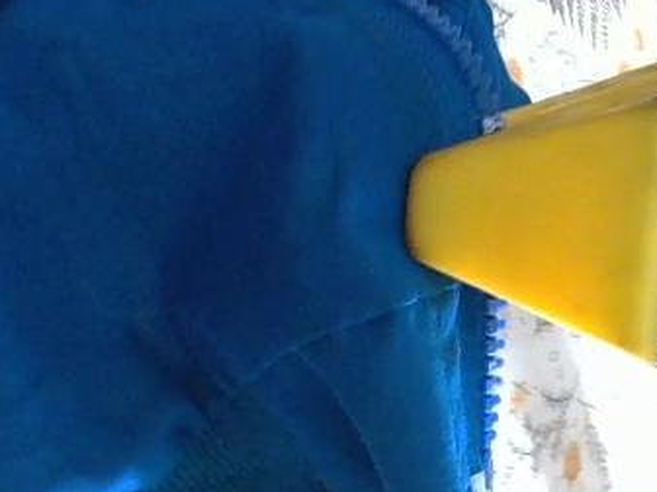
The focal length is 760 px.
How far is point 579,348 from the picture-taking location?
41.1 cm

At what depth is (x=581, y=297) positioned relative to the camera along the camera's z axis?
9.8 centimetres

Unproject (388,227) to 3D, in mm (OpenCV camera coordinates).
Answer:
(9, -3, 119)

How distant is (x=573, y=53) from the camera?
18.10 inches

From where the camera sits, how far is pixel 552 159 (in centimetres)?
9.9

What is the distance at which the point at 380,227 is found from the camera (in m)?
0.120

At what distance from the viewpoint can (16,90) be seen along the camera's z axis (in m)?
0.134

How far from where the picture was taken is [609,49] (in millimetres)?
505

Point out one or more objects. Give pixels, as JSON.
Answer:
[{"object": "zip teeth", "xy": [493, 366]}]

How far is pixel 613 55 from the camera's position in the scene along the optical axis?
511mm

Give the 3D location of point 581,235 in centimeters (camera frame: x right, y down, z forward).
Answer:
(3.3, -0.1, 9.7)
